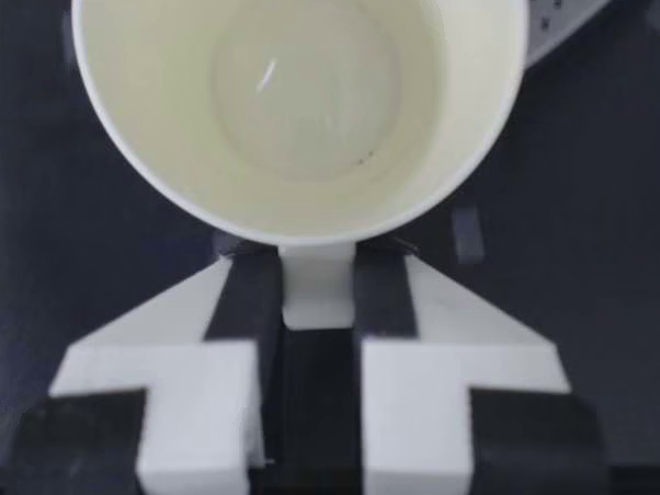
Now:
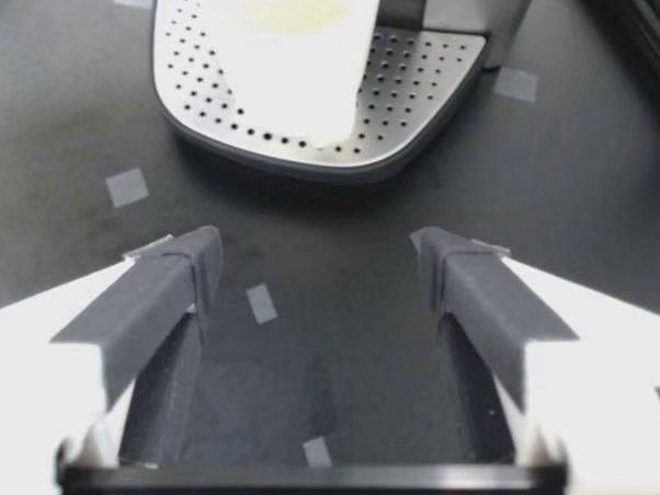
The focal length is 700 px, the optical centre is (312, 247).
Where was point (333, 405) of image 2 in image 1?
[283, 418]
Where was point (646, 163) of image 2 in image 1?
out of view
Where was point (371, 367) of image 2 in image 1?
[344, 382]
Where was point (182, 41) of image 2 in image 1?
out of view
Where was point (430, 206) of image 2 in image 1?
[492, 180]
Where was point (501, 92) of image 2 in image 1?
[654, 26]
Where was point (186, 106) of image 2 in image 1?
out of view
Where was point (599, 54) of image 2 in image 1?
out of view
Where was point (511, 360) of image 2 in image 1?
on the gripper
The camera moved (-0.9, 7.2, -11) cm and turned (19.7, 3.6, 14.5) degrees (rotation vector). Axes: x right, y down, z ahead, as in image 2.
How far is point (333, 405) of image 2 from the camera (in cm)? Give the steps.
In image 1: (283, 418)
Lens distortion: small
With the camera's turn undone = (283, 418) rotated by (-19.7, -3.6, -14.5) degrees = (316, 716)
Parallax in y = 716 - 405 = 311 px
Pixels from centre = 716 - 247 = 469 px
Depth = (focal length × move down - pixels from centre × move ahead) / parallax = (700 × 7.2 - 469 × (-11)) / 311 = (5040 - (-5159)) / 311 = 10199 / 311 = 32.8 cm
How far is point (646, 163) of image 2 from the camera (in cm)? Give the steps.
In image 1: out of view, so can't triangulate
Depth ≈ 38.1 cm
